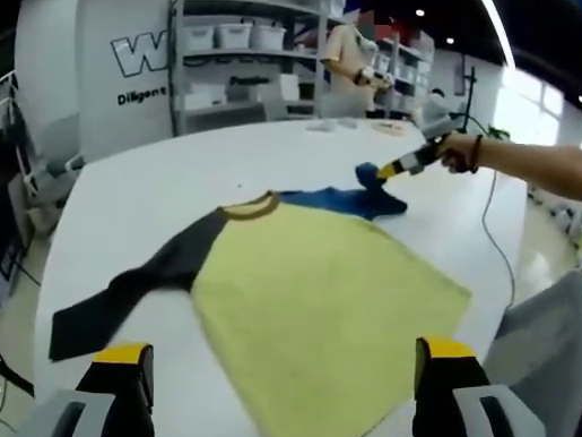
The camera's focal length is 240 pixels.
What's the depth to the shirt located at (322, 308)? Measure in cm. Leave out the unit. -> 29.0
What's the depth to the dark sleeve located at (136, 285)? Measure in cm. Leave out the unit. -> 27.3
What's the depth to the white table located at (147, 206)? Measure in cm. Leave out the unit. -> 46.3
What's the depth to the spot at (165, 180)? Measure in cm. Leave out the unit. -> 57.2
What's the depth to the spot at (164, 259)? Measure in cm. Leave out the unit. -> 31.2
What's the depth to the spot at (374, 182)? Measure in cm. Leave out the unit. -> 45.8
